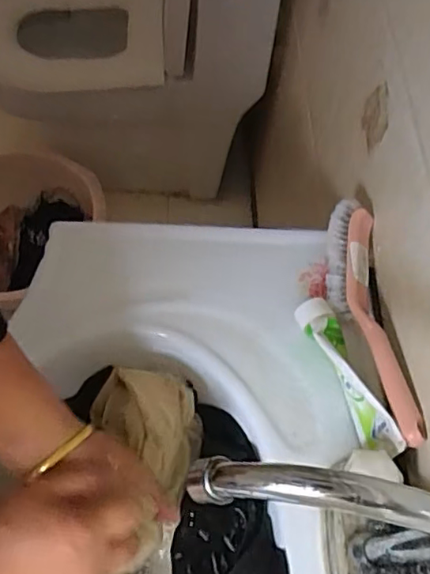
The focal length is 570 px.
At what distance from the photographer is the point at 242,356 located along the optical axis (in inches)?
21.06

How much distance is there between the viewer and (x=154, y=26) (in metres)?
1.497

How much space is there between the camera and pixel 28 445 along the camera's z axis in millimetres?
398

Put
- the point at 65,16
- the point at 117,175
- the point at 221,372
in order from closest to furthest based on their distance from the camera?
the point at 221,372
the point at 65,16
the point at 117,175

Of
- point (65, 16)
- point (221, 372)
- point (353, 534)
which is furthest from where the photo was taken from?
point (65, 16)

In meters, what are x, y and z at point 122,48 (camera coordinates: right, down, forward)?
(-0.214, -0.548, 1.256)

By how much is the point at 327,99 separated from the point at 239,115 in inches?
7.86

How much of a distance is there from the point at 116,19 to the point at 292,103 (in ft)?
1.472

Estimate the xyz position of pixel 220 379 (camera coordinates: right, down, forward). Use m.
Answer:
(0.004, 0.084, 0.539)

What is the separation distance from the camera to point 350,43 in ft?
3.354

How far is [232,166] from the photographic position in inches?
55.98

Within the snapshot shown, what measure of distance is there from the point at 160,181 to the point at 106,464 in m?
1.123

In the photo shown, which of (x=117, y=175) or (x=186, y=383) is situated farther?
(x=117, y=175)

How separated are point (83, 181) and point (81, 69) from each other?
268mm

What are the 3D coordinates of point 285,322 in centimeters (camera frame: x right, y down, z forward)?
(6.6, 3.2, 55.4)

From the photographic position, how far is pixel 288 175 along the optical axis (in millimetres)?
1344

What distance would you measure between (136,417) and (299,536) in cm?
16.8

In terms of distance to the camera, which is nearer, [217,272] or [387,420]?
[387,420]

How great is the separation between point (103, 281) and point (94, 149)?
905mm

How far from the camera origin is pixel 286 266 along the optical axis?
58.6cm

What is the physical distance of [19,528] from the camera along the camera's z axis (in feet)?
1.181

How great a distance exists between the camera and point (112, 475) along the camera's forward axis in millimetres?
408

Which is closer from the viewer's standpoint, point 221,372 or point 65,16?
point 221,372
